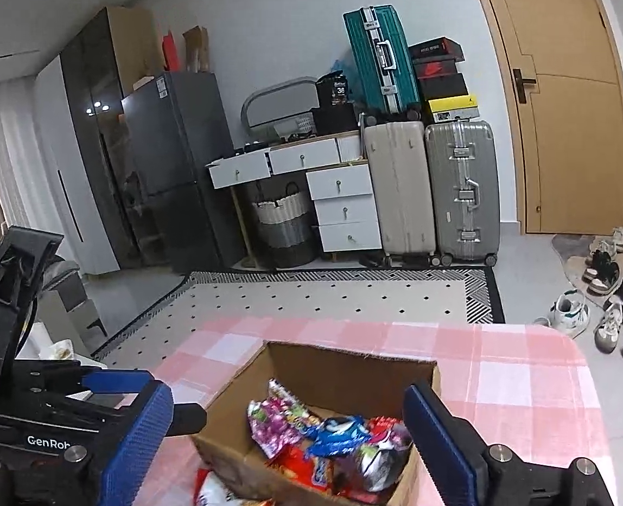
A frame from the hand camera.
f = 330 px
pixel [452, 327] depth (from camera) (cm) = 54.4
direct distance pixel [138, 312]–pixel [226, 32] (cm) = 242.0
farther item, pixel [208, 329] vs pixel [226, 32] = pixel [226, 32]
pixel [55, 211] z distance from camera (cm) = 298.3
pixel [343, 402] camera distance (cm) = 40.0
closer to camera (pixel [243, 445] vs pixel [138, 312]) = pixel [243, 445]
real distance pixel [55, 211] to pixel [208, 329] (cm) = 358.3
